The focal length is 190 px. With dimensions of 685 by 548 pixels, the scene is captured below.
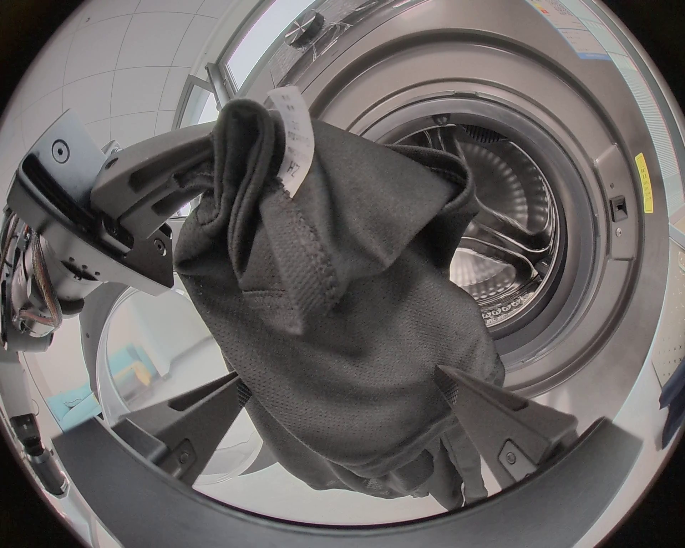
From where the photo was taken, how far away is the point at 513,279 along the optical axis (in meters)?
0.351

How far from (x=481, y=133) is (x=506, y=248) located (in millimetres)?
319

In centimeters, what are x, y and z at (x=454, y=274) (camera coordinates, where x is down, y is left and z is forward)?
(0.3, -29.1, 44.2)

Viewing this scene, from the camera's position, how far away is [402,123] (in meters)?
0.138

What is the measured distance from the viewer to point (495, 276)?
378mm

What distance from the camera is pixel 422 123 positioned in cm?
13.8

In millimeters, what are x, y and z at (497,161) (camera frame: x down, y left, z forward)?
(-244, -335, 289)

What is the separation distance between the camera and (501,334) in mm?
204

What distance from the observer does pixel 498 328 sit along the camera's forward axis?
0.701ft

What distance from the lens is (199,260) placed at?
2.46 inches

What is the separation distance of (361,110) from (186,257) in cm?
21.0

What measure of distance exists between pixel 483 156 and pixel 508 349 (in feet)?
1.282

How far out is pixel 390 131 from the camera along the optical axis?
0.149 metres

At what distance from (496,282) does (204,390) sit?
0.542 m

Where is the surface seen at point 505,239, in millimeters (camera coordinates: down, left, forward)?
(-77, -370, 335)

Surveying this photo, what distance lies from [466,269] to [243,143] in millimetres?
506

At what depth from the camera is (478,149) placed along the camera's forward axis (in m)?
0.302
